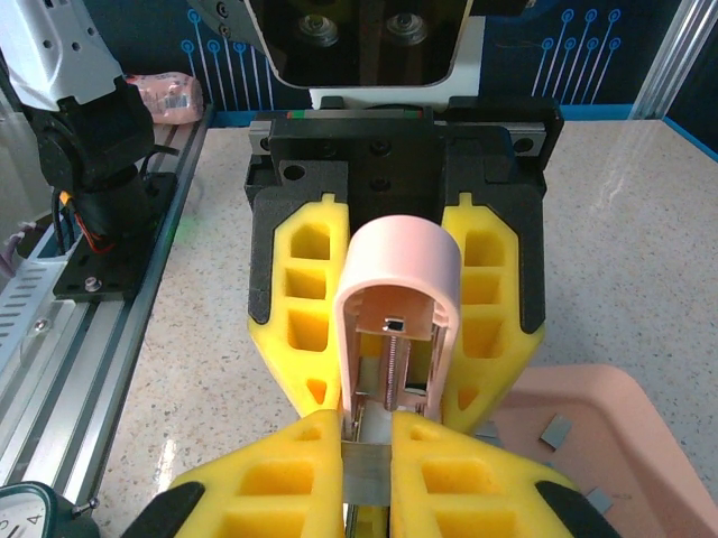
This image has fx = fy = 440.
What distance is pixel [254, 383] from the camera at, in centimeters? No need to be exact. The camera is 33 centimeters from pixel [254, 383].
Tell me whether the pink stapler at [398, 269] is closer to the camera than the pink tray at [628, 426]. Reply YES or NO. YES
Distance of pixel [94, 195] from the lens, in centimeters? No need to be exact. Close to 38 centimeters.
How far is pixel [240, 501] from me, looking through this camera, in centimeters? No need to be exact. Pixel [240, 501] sits about 6 centimeters away.
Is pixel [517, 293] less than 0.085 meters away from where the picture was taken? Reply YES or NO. NO
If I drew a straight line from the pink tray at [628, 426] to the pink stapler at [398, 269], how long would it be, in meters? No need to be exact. 0.31 meters or so.
